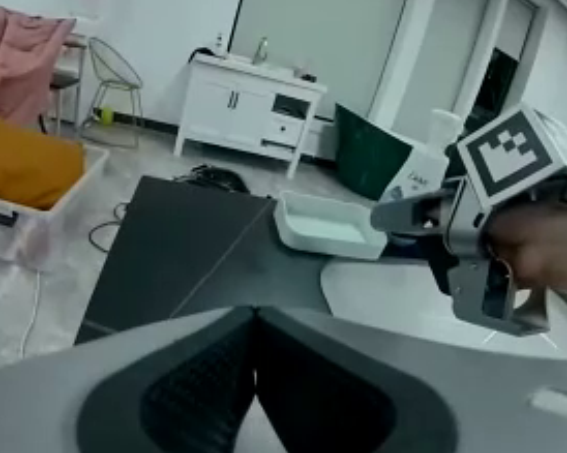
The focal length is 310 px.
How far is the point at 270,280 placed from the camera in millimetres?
279

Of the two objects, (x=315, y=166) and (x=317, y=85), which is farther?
(x=315, y=166)

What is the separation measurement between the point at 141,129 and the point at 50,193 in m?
1.642

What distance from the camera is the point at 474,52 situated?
2.893m

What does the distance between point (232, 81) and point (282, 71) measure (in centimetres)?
61.4

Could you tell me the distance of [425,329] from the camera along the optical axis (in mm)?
284

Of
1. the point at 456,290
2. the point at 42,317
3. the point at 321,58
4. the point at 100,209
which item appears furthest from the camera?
the point at 321,58

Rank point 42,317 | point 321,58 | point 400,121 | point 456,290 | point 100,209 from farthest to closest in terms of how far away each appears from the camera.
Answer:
point 400,121, point 321,58, point 100,209, point 42,317, point 456,290

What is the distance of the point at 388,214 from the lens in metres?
0.307

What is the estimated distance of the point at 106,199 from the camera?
1.525 metres

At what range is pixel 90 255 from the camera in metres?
1.181

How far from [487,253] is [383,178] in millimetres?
2521

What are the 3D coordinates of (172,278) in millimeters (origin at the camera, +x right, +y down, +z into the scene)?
(-86, 43, 240)

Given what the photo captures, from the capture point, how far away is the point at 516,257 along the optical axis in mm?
200

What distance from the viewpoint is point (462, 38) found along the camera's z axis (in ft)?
9.205

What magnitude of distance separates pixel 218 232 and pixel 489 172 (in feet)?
0.793

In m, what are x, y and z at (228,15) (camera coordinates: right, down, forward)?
(-0.441, -1.757, 2.191)

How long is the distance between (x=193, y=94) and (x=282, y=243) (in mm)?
2074

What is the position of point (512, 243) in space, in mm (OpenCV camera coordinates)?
(162, 18, 202)

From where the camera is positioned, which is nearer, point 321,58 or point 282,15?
point 282,15

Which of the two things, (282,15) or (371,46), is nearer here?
(282,15)

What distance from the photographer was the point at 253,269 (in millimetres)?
282

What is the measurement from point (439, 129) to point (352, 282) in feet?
0.652
